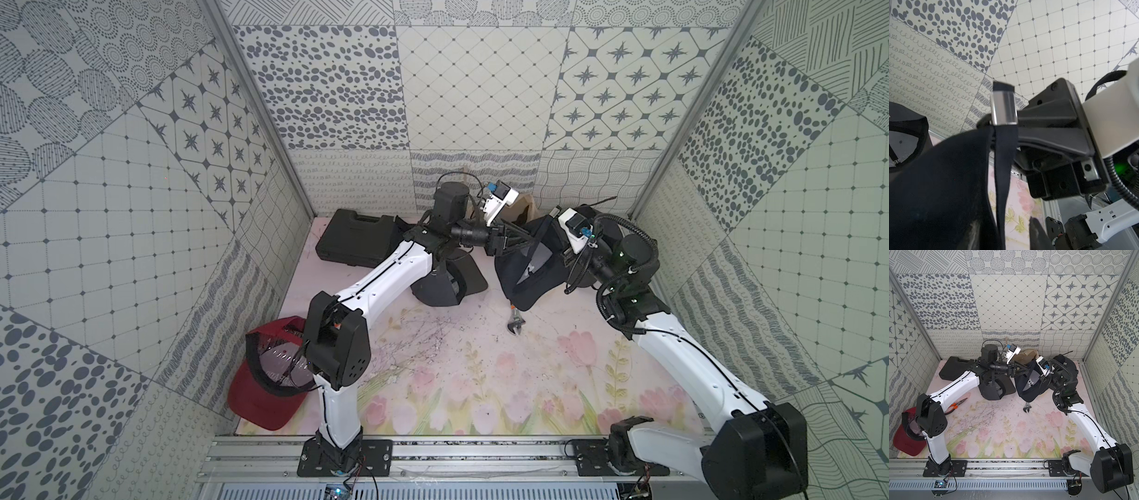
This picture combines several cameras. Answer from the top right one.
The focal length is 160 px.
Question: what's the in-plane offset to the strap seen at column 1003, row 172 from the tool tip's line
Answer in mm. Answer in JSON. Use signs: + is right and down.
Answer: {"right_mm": -1, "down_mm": -29}

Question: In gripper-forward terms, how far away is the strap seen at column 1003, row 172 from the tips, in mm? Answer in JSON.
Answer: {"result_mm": 13}

